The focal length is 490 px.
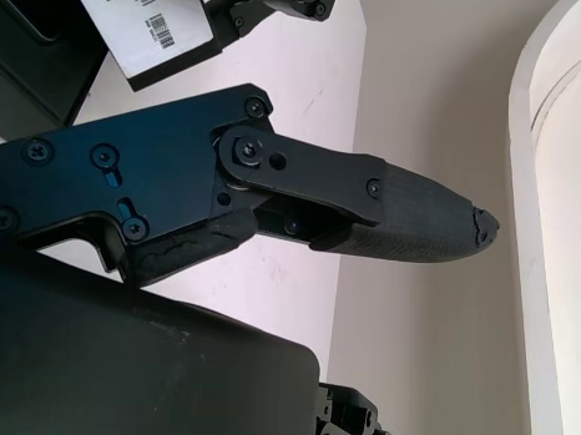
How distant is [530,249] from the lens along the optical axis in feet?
1.847

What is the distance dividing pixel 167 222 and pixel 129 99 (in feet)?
0.802

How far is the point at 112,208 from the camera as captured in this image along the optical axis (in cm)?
7.8

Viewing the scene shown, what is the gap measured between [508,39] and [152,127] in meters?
0.883

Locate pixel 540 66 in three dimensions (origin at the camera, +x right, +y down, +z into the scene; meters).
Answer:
(0.356, -0.215, 0.704)

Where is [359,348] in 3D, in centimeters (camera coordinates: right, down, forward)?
(9.3, 17.6, 65.8)

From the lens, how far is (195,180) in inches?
3.36

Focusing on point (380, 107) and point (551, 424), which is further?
point (380, 107)

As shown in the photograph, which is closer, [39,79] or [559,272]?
[39,79]

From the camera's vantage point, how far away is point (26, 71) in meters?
0.180

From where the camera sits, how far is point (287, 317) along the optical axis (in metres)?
0.532

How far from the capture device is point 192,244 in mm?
85

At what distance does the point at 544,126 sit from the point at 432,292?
32.1 cm

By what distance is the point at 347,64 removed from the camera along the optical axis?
791mm

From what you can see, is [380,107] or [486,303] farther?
[380,107]

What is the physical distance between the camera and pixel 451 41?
2.829 ft

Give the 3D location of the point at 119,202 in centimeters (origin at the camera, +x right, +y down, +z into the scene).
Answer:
(-2.8, -0.2, 7.9)

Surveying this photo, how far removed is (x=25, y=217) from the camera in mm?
72

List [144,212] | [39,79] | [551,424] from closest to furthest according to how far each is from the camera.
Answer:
[144,212], [39,79], [551,424]

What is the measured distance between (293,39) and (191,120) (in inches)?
20.46

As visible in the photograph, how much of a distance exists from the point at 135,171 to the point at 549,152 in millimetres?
769

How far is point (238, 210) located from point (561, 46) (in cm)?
82.4

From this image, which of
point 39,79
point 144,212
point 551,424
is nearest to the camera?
point 144,212
